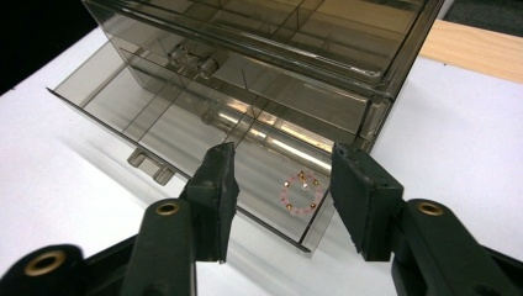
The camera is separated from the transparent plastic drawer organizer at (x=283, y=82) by 5.6 inches.
